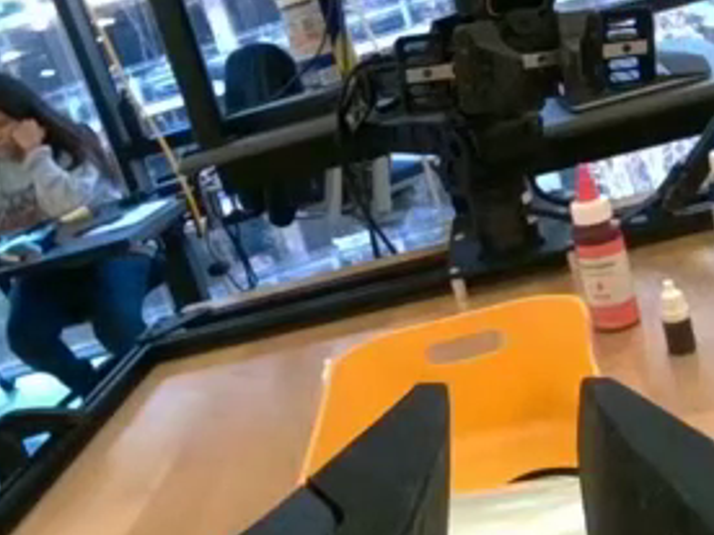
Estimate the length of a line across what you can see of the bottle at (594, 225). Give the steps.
True size: about 13.0 cm
Edge pixels: (582, 166), (615, 328)
Size in pixels = sqrt((615 - 582)^2 + (328 - 166)^2) = 165 px
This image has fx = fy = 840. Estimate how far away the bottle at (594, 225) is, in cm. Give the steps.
Depth = focal length * true size / size in pixels = 840 * 13.0 / 165 = 66.2 cm
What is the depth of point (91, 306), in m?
2.930
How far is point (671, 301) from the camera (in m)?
0.619
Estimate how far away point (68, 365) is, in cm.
302.2
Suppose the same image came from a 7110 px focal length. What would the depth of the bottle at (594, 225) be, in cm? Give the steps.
Depth = focal length * true size / size in pixels = 7110 * 13.0 / 165 = 560.2 cm
